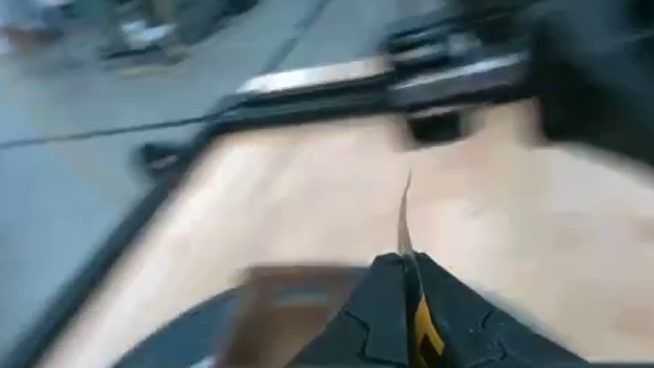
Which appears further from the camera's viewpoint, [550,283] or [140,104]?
[140,104]

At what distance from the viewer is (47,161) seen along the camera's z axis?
295.3 centimetres

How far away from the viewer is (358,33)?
3.21m

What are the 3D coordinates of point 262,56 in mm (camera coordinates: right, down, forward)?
(-471, -944, 3436)

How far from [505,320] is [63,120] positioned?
3.98 meters

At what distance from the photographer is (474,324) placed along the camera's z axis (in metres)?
0.07

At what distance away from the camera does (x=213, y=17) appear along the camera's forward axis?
4329 mm

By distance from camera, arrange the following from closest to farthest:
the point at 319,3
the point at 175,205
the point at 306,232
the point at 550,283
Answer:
1. the point at 550,283
2. the point at 306,232
3. the point at 175,205
4. the point at 319,3

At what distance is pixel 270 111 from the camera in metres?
0.59

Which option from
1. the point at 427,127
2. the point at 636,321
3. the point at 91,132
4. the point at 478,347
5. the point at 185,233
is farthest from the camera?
the point at 91,132

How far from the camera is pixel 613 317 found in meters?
0.27

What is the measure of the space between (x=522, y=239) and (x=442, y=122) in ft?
0.56

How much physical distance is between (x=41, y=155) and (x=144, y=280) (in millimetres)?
3117

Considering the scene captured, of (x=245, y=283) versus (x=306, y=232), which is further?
(x=306, y=232)

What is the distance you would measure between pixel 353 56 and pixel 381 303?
289.0 cm

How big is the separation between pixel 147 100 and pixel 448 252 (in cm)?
336.3

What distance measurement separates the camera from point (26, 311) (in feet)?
5.96

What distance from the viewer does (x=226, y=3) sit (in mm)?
4437

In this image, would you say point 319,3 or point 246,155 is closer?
point 246,155

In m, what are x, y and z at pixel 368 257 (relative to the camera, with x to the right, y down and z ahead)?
(0.034, 0.058, 0.363)

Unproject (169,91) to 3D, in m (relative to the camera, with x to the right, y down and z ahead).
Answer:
(-1.117, -0.660, 3.358)

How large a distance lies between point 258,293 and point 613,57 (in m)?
0.24

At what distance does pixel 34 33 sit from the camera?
4.77 m
